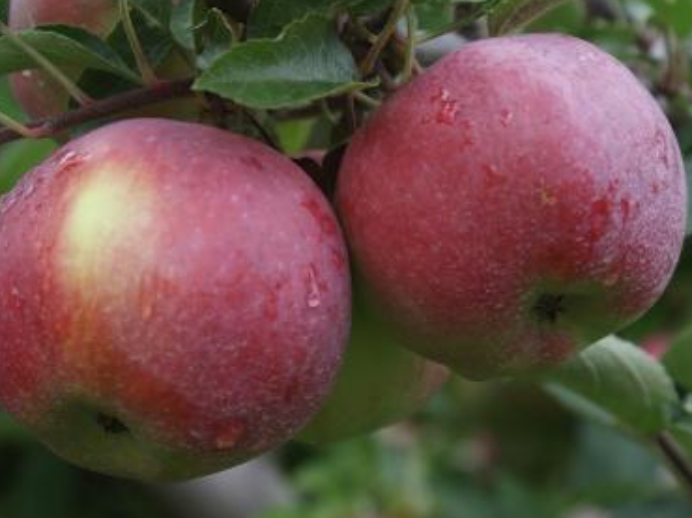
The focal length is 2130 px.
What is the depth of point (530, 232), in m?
0.435
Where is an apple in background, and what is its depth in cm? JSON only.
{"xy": [161, 300], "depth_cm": 42.0}
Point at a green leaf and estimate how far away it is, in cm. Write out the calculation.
Location: (285, 68)
Edge pixels: (195, 85), (352, 57)
Size in the image = sqrt((352 - 195)**2 + (85 - 57)**2) = 159 px
Actual size ~ 3.3 cm
Distance = focal length * actual size / size in the image = 2130 * 3.3 / 159 = 44.2 cm
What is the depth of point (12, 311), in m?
0.434
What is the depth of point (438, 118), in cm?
44.5
